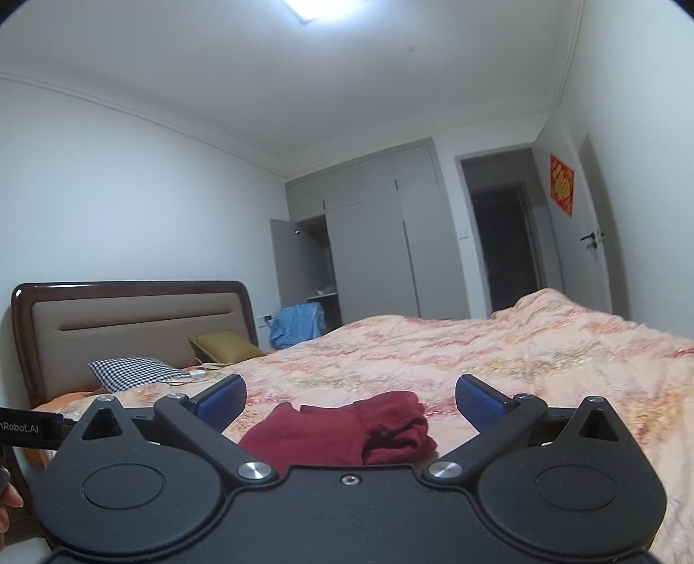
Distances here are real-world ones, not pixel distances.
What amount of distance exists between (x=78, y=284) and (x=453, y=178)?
3.192m

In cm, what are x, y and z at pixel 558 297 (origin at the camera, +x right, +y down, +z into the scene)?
(93.1, -0.4, 124.8)

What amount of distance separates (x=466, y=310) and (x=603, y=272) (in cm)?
140.1

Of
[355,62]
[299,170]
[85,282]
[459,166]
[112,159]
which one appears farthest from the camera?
[299,170]

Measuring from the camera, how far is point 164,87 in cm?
183.4

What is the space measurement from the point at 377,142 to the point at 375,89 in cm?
77.7

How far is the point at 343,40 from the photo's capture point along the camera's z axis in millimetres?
1815

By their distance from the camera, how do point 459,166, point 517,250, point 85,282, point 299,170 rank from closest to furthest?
point 85,282 → point 459,166 → point 299,170 → point 517,250

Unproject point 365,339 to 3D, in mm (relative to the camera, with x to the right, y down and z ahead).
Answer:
(73, 219, 1718)

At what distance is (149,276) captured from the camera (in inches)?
75.63

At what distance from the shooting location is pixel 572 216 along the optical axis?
2.146m

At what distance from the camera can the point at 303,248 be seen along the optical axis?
3.807m

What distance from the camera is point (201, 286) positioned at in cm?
212.1

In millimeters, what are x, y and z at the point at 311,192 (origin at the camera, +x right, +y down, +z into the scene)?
(-458, -1218, 3570)

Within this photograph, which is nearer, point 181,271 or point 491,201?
point 181,271

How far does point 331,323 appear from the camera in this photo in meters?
3.616

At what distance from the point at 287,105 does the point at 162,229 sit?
157.8 centimetres

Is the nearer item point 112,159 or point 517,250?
point 112,159

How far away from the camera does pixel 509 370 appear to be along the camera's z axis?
642mm

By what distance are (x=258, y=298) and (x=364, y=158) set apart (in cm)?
186.0

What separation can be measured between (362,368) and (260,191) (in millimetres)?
2807

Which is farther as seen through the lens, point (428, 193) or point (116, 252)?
point (428, 193)

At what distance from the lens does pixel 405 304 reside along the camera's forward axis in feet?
10.421
